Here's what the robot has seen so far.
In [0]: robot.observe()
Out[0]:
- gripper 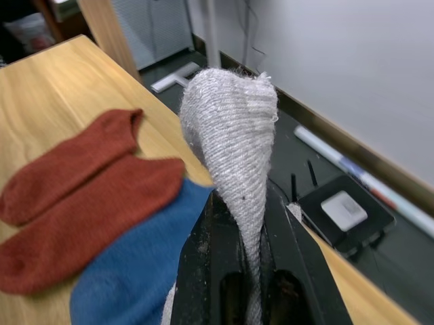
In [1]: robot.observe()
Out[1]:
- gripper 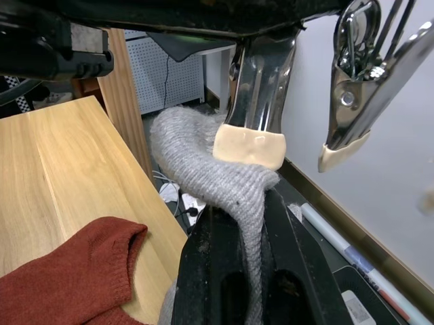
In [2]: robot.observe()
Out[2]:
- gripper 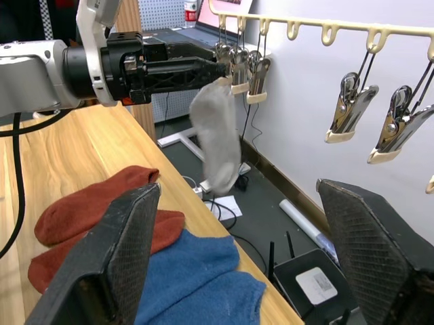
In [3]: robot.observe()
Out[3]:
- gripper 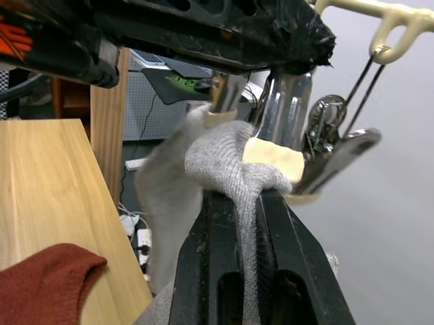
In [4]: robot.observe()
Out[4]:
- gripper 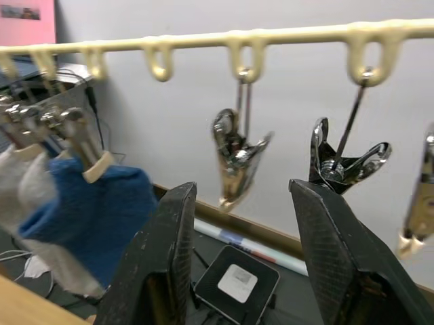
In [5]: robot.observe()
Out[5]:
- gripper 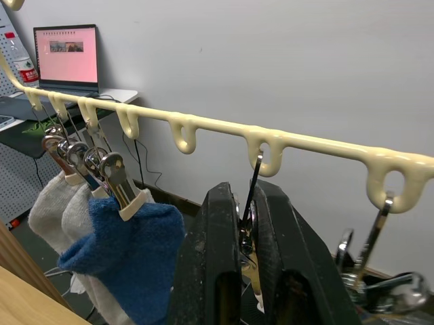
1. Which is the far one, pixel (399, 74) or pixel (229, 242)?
Pixel (399, 74).
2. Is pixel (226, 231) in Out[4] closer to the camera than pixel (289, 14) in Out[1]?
No.
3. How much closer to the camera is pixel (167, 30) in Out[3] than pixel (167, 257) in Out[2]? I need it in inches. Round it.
9 in.
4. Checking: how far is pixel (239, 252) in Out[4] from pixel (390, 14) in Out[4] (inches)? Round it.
33 in.
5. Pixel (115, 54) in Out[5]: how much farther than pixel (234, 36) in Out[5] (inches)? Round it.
10 in.
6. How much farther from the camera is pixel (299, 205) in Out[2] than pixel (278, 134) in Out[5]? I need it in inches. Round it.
43 in.
